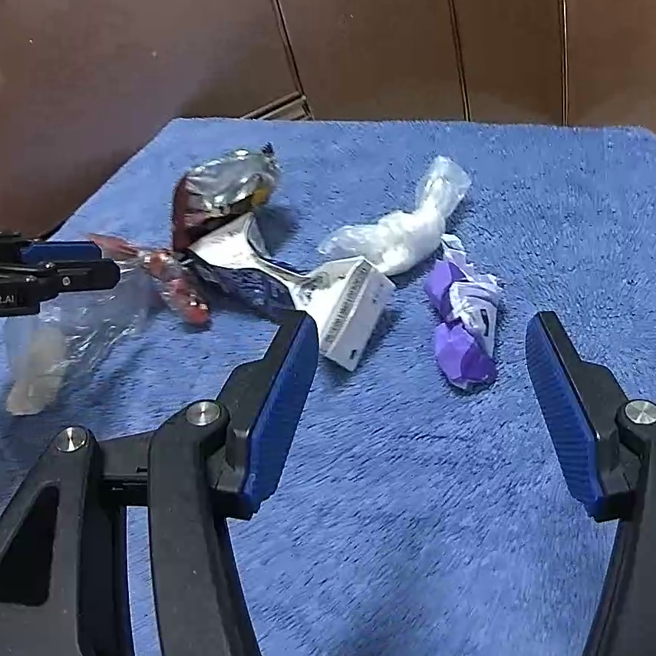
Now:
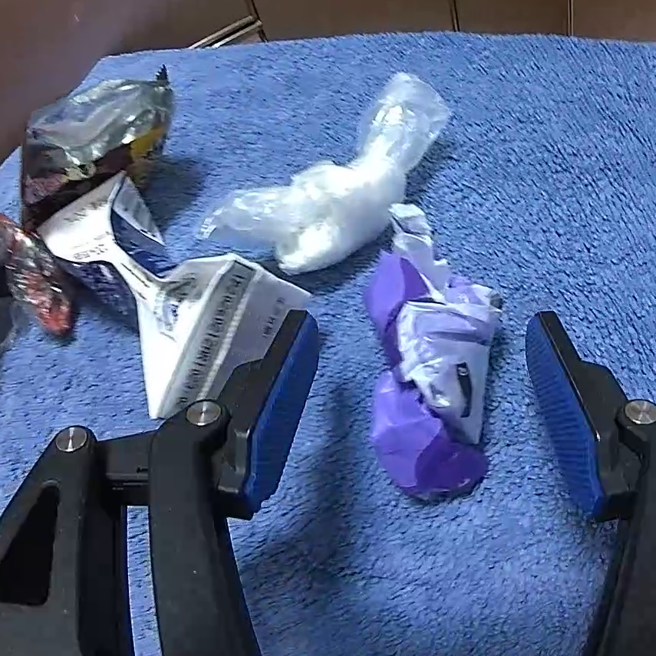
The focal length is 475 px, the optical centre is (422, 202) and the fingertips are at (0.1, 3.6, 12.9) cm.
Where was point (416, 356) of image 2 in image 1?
[460, 306]
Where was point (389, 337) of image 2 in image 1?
[444, 301]
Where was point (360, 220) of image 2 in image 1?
[421, 245]
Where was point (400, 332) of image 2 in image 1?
[451, 296]
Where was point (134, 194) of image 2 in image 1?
[256, 229]
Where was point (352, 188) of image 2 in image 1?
[416, 226]
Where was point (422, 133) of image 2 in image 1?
[454, 195]
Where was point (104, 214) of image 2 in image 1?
[241, 239]
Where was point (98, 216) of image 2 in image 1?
[236, 241]
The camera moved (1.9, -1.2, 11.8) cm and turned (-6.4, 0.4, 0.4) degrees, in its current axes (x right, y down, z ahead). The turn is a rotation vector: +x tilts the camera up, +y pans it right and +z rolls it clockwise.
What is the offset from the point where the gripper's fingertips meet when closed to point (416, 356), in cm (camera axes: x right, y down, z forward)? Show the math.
Match in image 1: (460, 306)
Lens distortion: small
Without the rotation = (460, 306) rotated by (6.4, -0.4, -0.4) degrees = (457, 251)
Parallax in y = 251 - 356 = -105 px
Pixels from centre = 251 - 202 = 49 px
Depth = (focal length * move down - pixels from centre * move ahead) / parallax = (475 * (-1.2) - 49 * 11.8) / (-105) = (-570 - 578.2) / (-105) = -1148.2 / (-105) = 10.9 cm
Right of the camera = (x - centre x) * depth / focal length = (416 - 422) * 10.9 / 475 = -0.1 cm
Down from the camera = (y - centre y) * depth / focal length = (356 - 202) * 10.9 / 475 = 3.5 cm
Offset = (right, down, depth) - fingertips = (-0.1, 3.5, 10.9) - (0.1, 3.6, 12.9) = (-0.2, -0.1, -2.0) cm
Would the fingertips close on that exact spot? yes
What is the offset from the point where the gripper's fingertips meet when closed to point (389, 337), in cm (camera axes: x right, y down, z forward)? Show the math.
Match in image 1: (444, 301)
Lens distortion: small
Without the rotation = (444, 301) rotated by (6.4, -0.4, -0.4) degrees = (441, 247)
Parallax in y = 247 - 337 = -90 px
Pixels from centre = 247 - 202 = 45 px
Depth = (focal length * move down - pixels from centre * move ahead) / parallax = (475 * (-1.2) - 45 * 11.8) / (-90) = (-570 - 531) / (-90) = -1101 / (-90) = 12.2 cm
Right of the camera = (x - centre x) * depth / focal length = (389 - 422) * 12.2 / 475 = -0.8 cm
Down from the camera = (y - centre y) * depth / focal length = (337 - 202) * 12.2 / 475 = 3.5 cm
Offset = (right, down, depth) - fingertips = (-0.8, 3.5, 12.2) - (0.1, 3.6, 12.9) = (-0.9, -0.1, -0.7) cm
Would the fingertips close on that exact spot? yes
